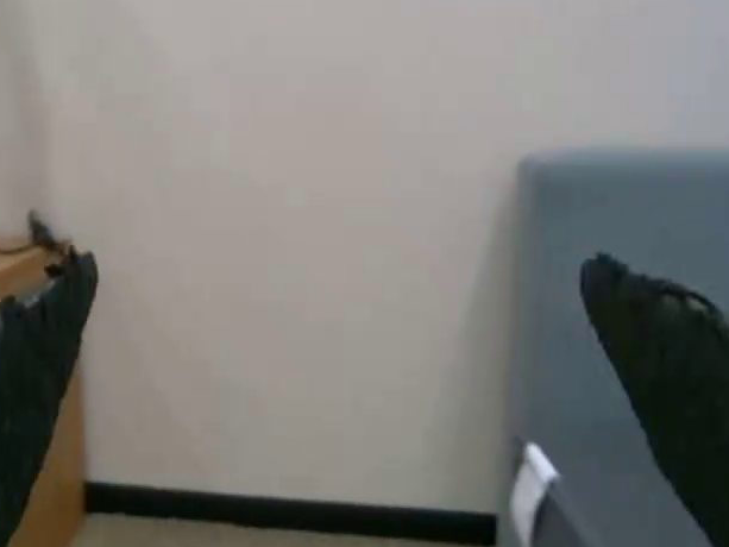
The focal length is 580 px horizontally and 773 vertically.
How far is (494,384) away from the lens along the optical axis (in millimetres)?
1116

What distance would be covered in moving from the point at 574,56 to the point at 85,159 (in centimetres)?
89.8

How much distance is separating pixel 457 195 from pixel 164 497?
725mm

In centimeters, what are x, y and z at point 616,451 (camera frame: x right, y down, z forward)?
(32.3, 17.4, 80.3)

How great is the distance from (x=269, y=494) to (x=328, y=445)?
0.470 ft

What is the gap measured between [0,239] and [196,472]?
50.9cm

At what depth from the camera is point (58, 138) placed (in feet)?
3.450

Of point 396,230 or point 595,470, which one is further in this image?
point 396,230

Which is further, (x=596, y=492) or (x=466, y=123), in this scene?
(x=466, y=123)

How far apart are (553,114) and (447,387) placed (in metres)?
0.408

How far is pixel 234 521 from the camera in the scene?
114.2cm

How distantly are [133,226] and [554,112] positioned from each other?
0.782m

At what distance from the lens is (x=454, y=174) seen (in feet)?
3.500

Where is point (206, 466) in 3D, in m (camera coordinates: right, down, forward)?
(-0.318, 0.291, 1.132)

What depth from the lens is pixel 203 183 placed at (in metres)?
1.065

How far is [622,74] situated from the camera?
104.6 cm

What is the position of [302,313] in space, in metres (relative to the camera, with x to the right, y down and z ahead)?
(-0.120, 0.056, 1.097)

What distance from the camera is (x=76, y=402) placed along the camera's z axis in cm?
108.6

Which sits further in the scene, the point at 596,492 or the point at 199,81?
the point at 199,81

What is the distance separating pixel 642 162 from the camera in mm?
924

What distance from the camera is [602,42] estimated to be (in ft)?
3.408
